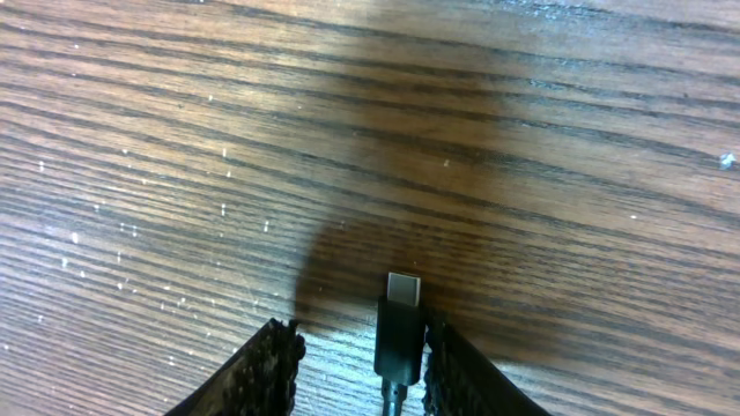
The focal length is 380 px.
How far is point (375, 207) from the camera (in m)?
0.091
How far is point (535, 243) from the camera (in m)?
0.085
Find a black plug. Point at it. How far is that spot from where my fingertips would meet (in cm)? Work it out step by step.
Where the fingertips would meet: pixel (365, 344), depth ~ 9.5 cm
Black plug: pixel (399, 331), depth ~ 9.1 cm
Forward = object depth - fingertip depth = 9.1 - 9.5 = -0.4 cm
Right of the fingertips ~ 0.8 cm
Down from the fingertips ~ -0.5 cm
Total distance = sqrt(forward**2 + right**2 + down**2) = sqrt((-0.4)**2 + 0.8**2 + (-0.5)**2) = 1.0 cm
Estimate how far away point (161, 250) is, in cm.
10.8
